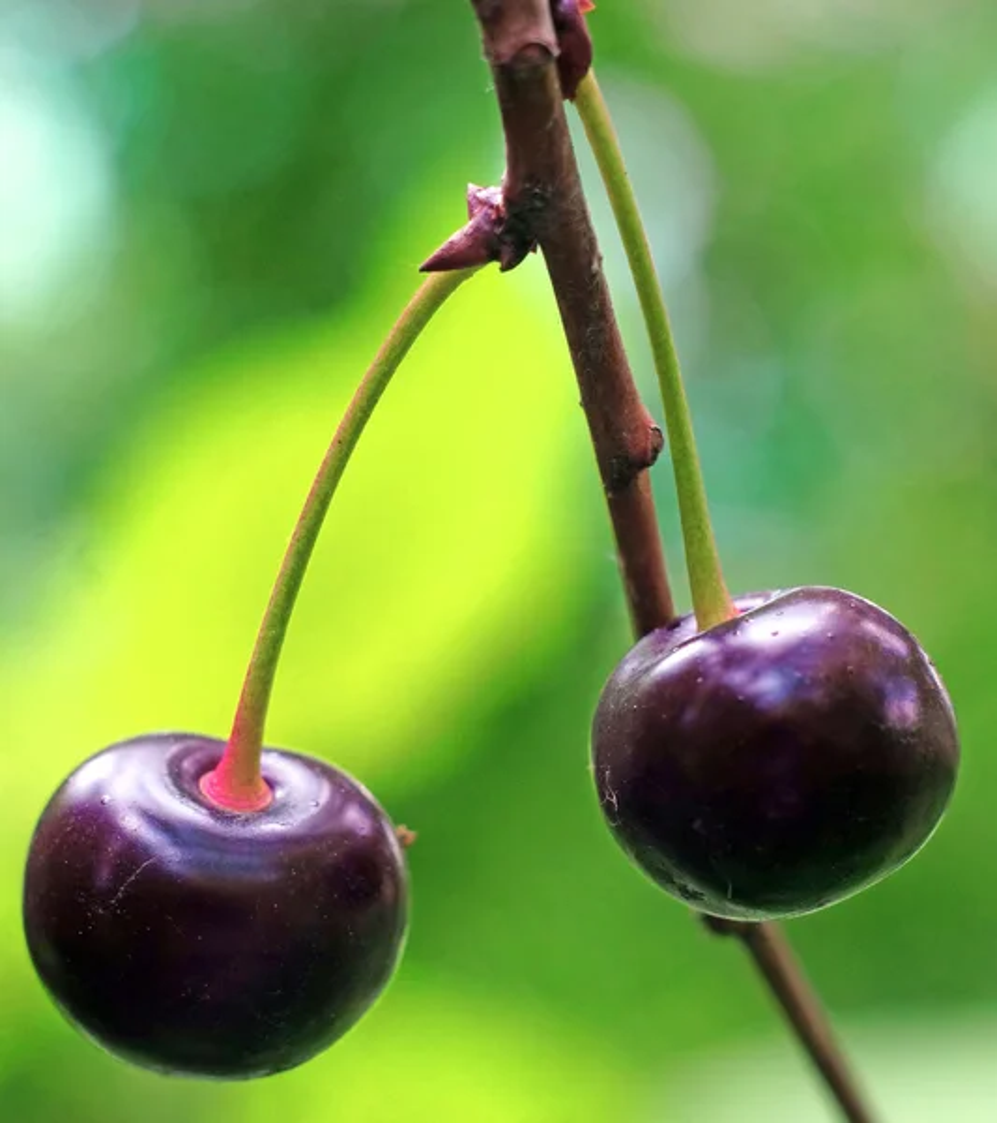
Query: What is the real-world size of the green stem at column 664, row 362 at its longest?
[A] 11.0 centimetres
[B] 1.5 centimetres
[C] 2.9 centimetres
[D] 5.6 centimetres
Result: [C] 2.9 centimetres
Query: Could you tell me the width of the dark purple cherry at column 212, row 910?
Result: 2.0 centimetres
